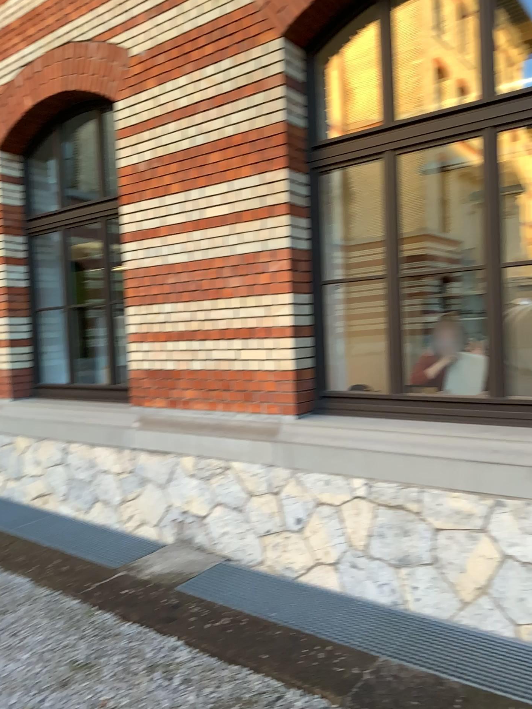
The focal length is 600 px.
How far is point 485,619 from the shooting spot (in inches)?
119

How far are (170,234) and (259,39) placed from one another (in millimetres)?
1416

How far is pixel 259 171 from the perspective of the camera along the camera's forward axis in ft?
12.6

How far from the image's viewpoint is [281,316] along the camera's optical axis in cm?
382

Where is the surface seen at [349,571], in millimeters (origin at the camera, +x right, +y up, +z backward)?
(481, -1246, -3475)

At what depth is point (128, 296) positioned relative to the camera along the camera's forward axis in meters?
4.66

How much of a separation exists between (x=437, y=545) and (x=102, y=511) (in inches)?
107

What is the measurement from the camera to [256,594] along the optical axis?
345 cm

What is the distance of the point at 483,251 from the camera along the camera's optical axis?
10.9 ft

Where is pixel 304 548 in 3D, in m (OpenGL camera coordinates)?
(0.23, -1.18, -3.67)

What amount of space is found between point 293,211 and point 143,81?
1.74 m

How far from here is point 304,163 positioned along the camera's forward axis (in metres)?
3.83

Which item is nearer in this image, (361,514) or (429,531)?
(429,531)

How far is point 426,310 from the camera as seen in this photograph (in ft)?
13.2

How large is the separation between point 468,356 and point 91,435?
2.96m

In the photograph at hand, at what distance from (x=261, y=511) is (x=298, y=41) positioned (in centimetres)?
301

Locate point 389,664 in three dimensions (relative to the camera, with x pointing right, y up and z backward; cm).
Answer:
(55, -139, -271)

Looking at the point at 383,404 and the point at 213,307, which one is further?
the point at 213,307

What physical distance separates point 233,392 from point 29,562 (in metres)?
1.72

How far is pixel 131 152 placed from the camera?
4.54 metres

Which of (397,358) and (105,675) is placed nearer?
(105,675)

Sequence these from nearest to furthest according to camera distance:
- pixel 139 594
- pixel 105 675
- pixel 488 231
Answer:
pixel 105 675 → pixel 488 231 → pixel 139 594

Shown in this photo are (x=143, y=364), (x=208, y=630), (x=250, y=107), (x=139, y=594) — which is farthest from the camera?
(x=143, y=364)
